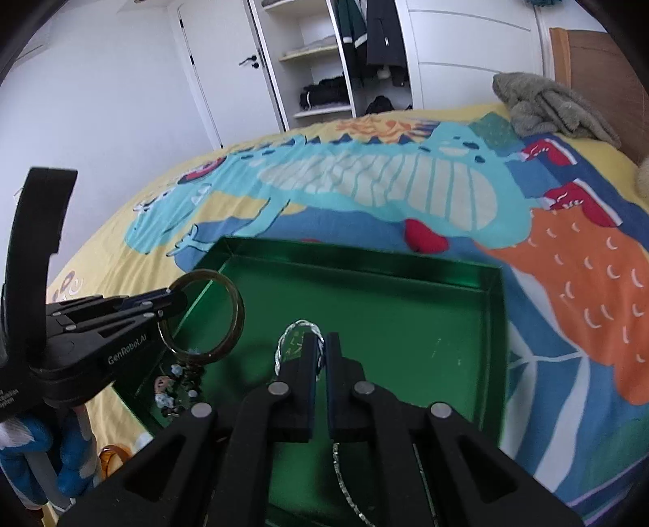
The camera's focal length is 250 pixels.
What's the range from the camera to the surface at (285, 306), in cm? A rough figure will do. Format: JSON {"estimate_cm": 23}
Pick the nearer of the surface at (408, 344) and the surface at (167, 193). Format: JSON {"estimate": "surface at (408, 344)"}
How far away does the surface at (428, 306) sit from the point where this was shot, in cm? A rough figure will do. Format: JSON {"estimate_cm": 19}
